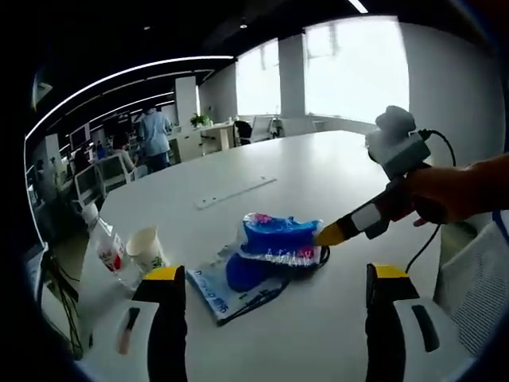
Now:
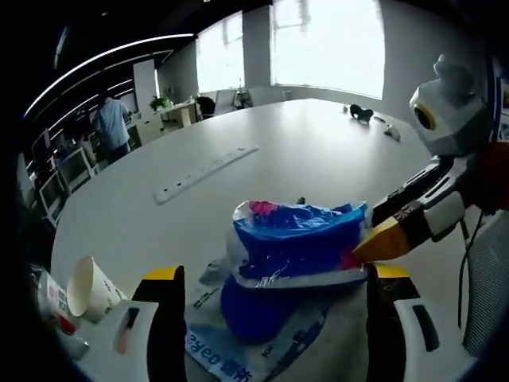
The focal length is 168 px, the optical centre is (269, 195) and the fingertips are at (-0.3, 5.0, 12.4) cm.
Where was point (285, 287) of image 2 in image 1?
[265, 260]
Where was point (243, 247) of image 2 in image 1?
[246, 235]
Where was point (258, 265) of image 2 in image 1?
[253, 246]
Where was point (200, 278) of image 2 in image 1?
[218, 252]
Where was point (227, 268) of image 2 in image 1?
[234, 248]
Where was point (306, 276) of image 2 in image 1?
[278, 257]
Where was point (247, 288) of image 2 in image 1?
[244, 258]
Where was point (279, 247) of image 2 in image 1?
[265, 237]
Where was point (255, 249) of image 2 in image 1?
[252, 237]
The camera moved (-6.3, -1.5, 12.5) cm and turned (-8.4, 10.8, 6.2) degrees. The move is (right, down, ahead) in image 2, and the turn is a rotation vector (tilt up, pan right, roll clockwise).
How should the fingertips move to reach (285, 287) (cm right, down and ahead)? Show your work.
Match in image 1: (265, 260)
Lens distortion: too large to triangulate
Depth by eye ≈ 13.2 cm
Right of the camera ≈ 1.4 cm
Down from the camera ≈ 8.1 cm
Offset = (right, down, depth) − fingertips = (1.4, 8.1, 13.2) − (-0.3, 5.0, 12.4) = (1.7, 3.1, 0.8) cm
Would the fingertips close on that exact spot? no
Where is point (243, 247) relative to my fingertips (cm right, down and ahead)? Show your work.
Match in image 1: (246, 235)
Lens distortion: small
Corrected for the turn = (246, 235) rotated by (8.4, -10.8, -6.2) degrees = (217, 215)
Parallax in y = 215 − 247 = -32 px
Pixels from centre = 215 − 195 = 20 px
Depth = (focal length × move down − pixels from centre × move ahead) ÷ parallax = (168 × (-1.5) − 20 × 12.5) ÷ (-32) = (-252 − 250) ÷ (-32) = -502 ÷ (-32) = 15.7 cm
Right of the camera ≈ -2.5 cm
Down from the camera ≈ 5.0 cm
Offset = (right, down, depth) − fingertips = (-2.5, 5.0, 15.7) − (-0.3, 5.0, 12.4) = (-2.2, 0.0, 3.3) cm
Would the fingertips close on that exact spot? no
